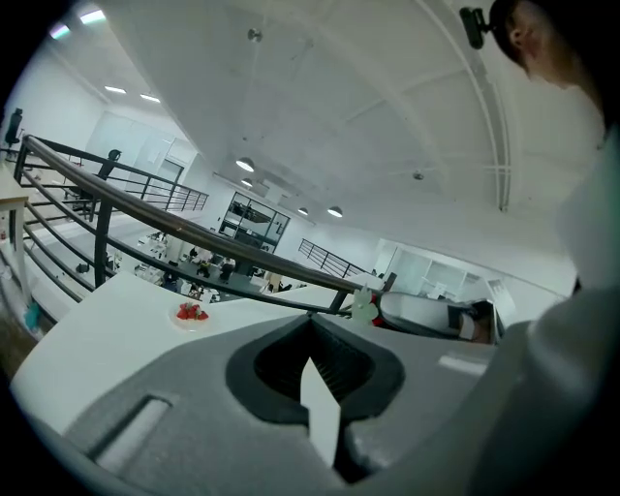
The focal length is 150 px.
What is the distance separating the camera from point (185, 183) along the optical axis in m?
3.72

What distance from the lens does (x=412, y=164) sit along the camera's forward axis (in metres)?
2.71

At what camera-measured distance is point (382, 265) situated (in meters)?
5.33

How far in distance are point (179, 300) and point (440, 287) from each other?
20.726 ft

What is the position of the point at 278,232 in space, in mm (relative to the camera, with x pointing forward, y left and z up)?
(7155, 1553, 676)

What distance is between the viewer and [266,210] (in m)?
6.89

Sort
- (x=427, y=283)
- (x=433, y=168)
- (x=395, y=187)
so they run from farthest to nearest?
(x=427, y=283)
(x=395, y=187)
(x=433, y=168)

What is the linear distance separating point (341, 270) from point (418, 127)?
491.7 centimetres

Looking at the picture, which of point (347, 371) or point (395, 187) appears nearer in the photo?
point (347, 371)

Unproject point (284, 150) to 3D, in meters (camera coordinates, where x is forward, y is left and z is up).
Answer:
(4.228, 0.824, 3.075)

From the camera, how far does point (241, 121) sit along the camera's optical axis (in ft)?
10.13

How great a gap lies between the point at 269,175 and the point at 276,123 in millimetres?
3161

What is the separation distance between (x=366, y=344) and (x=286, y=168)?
605.6cm

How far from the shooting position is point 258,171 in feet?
19.34

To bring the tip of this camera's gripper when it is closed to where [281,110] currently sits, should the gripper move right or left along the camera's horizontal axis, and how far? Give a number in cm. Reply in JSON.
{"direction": "left", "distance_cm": 66.6}

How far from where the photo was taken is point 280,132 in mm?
3406

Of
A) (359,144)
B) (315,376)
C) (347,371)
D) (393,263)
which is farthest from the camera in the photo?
(393,263)

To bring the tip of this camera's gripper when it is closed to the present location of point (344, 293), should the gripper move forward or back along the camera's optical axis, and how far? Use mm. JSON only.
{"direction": "forward", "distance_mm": 866}

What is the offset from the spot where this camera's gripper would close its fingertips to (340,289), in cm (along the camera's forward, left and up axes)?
(81.4, -19.2, -23.1)

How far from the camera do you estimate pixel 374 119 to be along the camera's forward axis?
2.19m

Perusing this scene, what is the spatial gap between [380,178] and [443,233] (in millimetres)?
2416

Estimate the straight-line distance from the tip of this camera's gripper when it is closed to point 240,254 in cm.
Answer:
59.0

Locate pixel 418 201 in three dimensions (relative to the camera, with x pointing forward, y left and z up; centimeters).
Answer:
(370.1, -321.6, 130.1)

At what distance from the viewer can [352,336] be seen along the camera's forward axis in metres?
0.07

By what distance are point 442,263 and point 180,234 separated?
647.1cm

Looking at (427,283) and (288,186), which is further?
(288,186)

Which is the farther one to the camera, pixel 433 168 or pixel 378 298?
pixel 433 168
